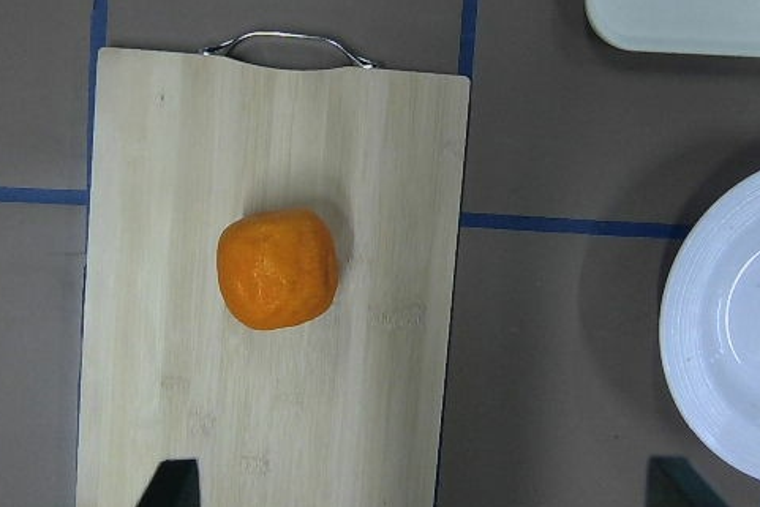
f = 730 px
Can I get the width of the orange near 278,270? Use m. roughly 0.069m
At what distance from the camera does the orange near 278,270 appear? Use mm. Roughly 416mm from the viewpoint.
